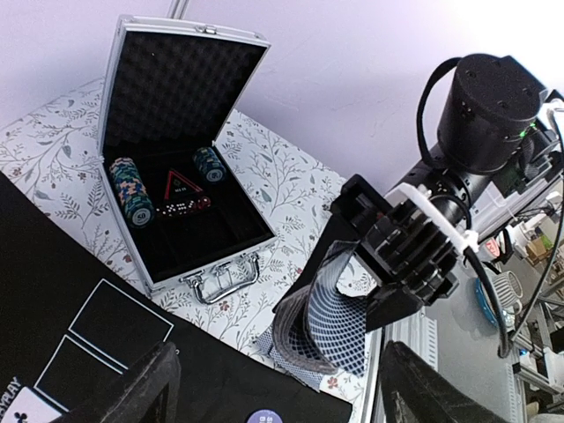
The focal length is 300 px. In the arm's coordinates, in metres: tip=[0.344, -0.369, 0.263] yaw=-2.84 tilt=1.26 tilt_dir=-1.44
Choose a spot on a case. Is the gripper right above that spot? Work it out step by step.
Case: at (179, 74)
Spot straight below the gripper: (170, 405)
Offset right in the image ≈ -0.104 m (as if seen from straight overhead; perspective puts the point's pixel right of the landing spot)
Offset up in the image ≈ 0.335 m
Image right, in the arm's axes = (cos(yaw), sin(yaw)) = (cos(-2.84), sin(-2.84)) = (-0.955, -0.297)
Image up, in the arm's axes = (-sin(yaw), cos(yaw)) = (0.297, -0.955)
Move = offset right · image right + offset up · image up = -0.104 · (-0.955, -0.297) + 0.335 · (0.297, -0.955) = (0.199, -0.289) m
Target = tip + move = (0.344, -0.369) + (0.199, -0.289) = (0.543, -0.658) m
Length of the move = √(0.199² + (-0.289)²) = 0.351 m
Lined up (within 0.02 m)? 0.351 ≥ 0.02, so no
